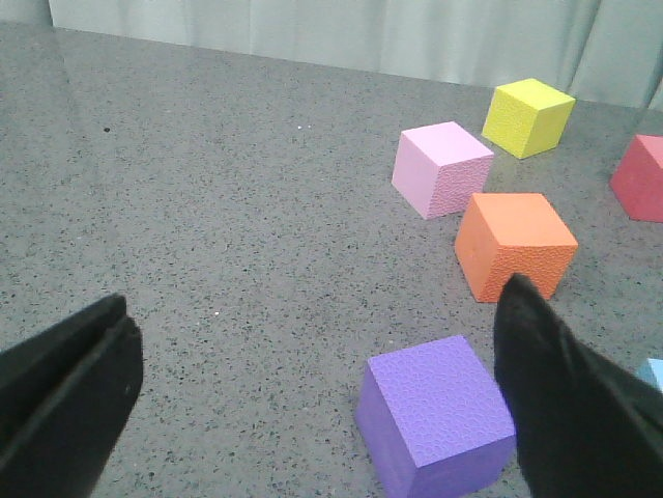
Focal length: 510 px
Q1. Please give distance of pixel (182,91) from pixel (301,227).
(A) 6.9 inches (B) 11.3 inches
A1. (B)

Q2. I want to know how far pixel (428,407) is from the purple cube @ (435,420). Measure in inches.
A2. 0.3 inches.

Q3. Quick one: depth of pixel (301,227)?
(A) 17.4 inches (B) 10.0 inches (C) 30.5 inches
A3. (A)

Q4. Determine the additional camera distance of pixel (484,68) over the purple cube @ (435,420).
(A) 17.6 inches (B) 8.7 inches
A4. (A)

